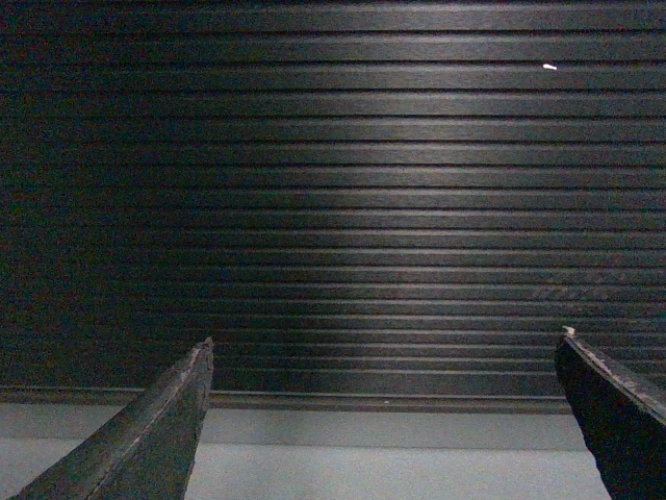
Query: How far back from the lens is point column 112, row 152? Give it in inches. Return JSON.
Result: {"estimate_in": 15.2}
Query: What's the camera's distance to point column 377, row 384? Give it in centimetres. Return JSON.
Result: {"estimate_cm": 53.1}
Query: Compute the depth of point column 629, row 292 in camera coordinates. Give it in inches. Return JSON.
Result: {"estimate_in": 17.8}
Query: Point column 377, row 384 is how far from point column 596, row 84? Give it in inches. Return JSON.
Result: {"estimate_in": 15.6}
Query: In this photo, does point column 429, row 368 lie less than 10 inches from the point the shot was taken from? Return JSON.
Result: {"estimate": false}
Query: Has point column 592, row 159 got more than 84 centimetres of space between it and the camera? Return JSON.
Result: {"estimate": false}
